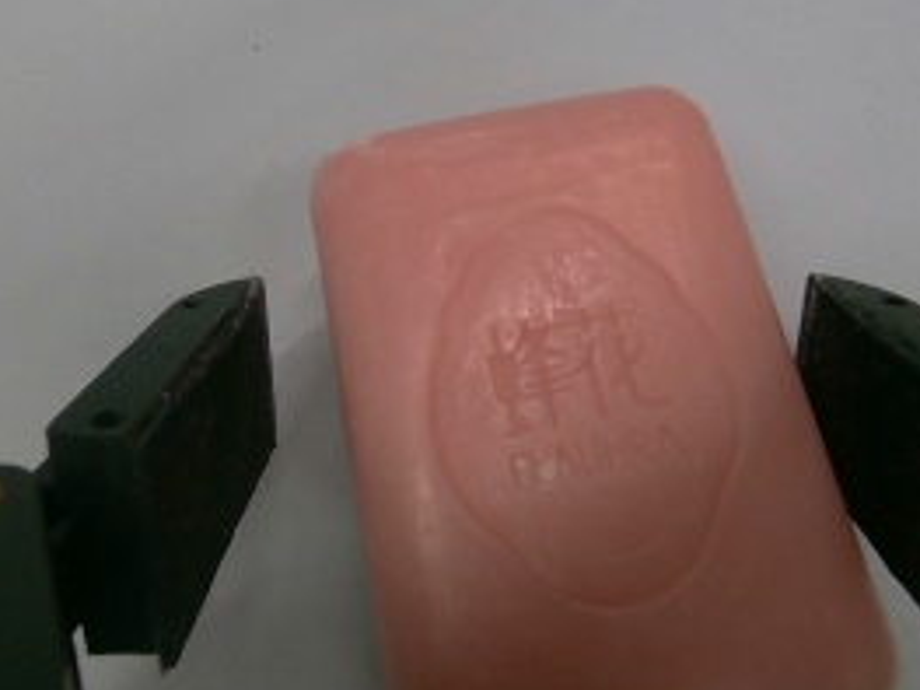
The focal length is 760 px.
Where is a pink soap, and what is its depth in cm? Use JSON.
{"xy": [617, 558], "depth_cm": 7.8}
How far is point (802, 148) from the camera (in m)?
0.125
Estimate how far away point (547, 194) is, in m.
0.091
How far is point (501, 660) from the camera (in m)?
0.075
